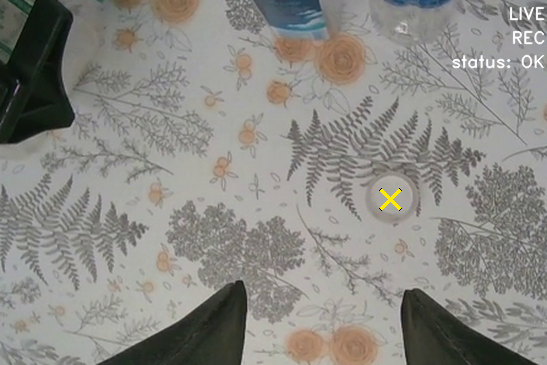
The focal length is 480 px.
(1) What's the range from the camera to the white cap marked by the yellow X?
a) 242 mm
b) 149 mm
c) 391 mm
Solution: c
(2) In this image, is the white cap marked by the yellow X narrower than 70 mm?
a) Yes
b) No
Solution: a
